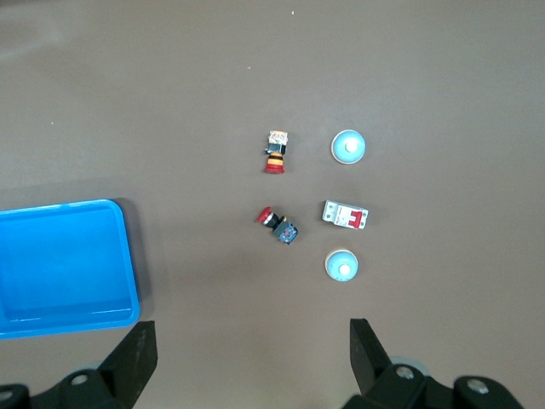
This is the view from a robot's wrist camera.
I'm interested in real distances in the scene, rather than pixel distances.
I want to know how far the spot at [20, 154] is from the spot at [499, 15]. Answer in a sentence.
The Euclidean distance from the spot at [20, 154] to the spot at [499, 15] measures 95.9 cm.
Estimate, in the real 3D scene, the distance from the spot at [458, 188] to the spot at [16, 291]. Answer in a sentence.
The segment joining the spot at [458, 188] and the spot at [16, 291] has a length of 92.9 cm.
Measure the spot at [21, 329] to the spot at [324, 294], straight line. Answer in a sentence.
Measured point to point, the spot at [21, 329] and the spot at [324, 294] are 62.4 cm apart.
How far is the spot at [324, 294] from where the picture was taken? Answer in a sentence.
The z-distance from the camera to the spot at [324, 294] is 67.7 cm.
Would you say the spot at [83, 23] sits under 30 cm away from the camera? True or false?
False.
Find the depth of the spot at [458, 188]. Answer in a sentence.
From the look of it, the spot at [458, 188] is 64.0 cm from the camera.
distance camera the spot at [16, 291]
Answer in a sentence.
The distance between the lens and the spot at [16, 291] is 68.7 cm.
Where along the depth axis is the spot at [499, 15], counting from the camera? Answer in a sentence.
The spot at [499, 15] lies at roughly 59.7 cm from the camera.
